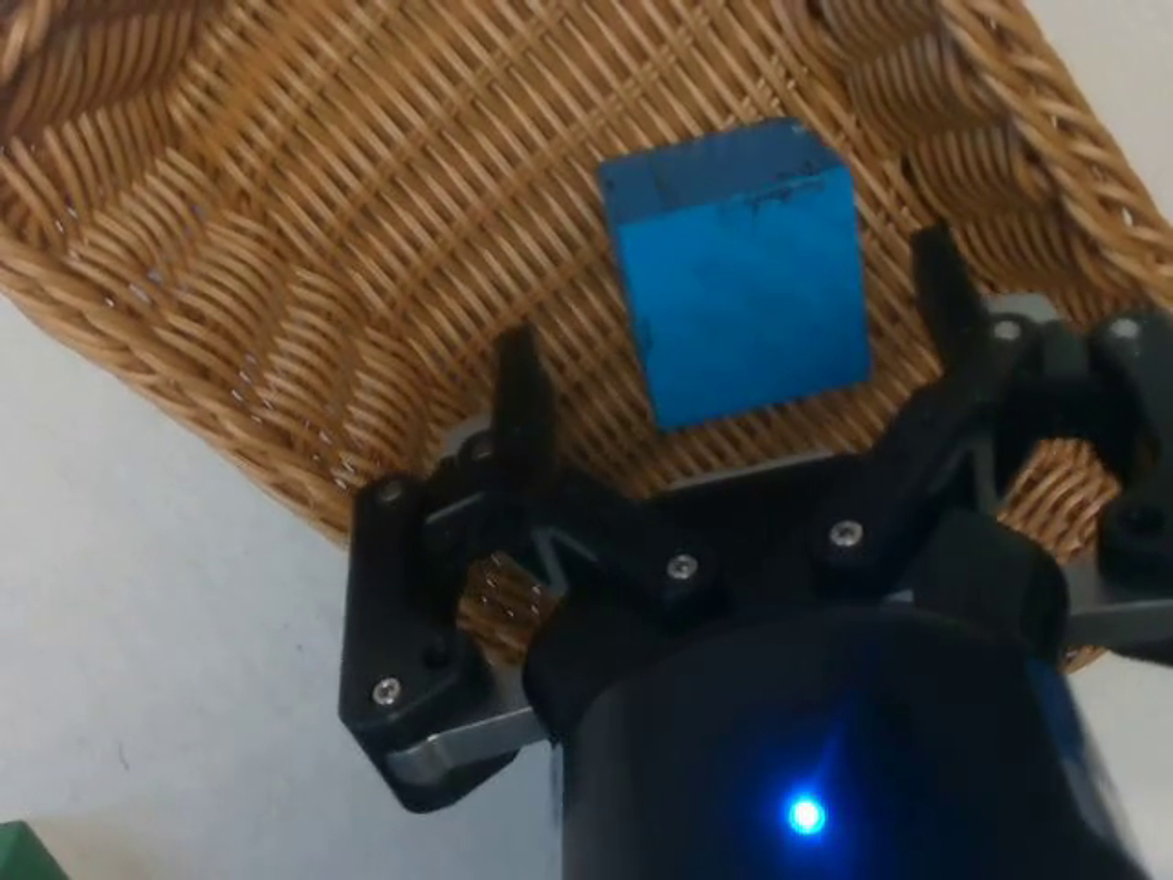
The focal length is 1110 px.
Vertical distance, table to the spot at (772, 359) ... 7.1 cm.
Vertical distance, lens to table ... 28.6 cm.
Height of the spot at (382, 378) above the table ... 2.8 cm.
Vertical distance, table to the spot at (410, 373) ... 2.1 cm.
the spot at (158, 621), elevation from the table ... 0.0 cm.
